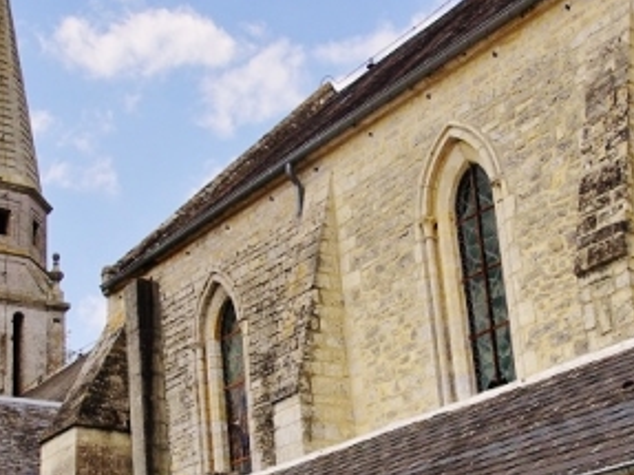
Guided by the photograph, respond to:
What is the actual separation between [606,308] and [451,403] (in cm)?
228

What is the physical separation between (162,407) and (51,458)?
216 centimetres

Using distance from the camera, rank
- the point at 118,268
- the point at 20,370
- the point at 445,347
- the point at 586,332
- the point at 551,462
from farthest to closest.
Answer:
the point at 20,370 → the point at 118,268 → the point at 445,347 → the point at 586,332 → the point at 551,462

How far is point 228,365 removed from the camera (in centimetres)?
1727

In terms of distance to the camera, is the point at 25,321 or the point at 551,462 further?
the point at 25,321

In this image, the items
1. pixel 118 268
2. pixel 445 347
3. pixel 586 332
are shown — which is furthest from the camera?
pixel 118 268

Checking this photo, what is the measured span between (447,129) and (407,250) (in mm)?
1418

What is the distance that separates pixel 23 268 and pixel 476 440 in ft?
85.8

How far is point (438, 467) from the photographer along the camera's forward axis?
9.61m

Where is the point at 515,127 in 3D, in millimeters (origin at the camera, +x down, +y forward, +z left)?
(-1140, 12933, -2066)

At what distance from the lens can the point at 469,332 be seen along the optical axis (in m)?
13.3

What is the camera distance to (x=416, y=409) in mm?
13414

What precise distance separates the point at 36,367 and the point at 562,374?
84.6ft

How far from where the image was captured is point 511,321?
41.0 ft

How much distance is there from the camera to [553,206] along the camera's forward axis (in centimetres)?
1222

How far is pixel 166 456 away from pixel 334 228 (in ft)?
16.3

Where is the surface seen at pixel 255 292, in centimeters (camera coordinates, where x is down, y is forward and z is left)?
(74, 1643, 82)

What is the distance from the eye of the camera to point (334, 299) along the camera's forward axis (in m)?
14.8

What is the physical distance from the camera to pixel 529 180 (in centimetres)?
1262

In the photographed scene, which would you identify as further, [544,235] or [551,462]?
[544,235]

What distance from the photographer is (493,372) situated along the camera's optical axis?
12910 mm

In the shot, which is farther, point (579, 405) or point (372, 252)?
point (372, 252)

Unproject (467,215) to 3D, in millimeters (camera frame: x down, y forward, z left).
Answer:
(-238, 13665, -1657)
